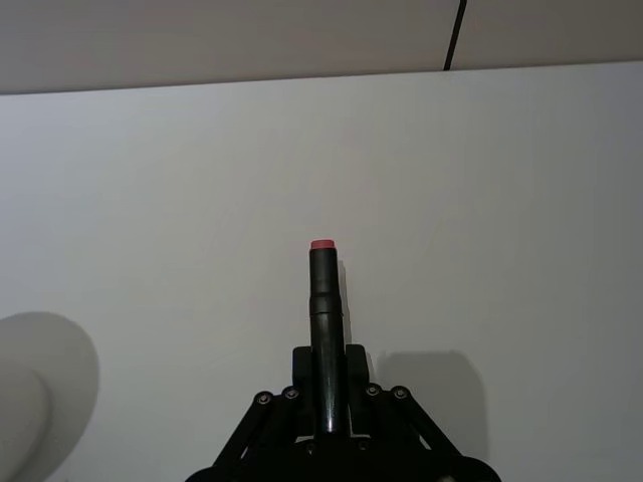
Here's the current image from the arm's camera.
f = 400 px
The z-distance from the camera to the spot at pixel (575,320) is nine inches.
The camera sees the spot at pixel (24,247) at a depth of ten inches.
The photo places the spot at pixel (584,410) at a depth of eight inches.
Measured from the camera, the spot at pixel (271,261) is nine inches away.
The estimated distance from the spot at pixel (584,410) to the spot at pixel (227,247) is eight inches.
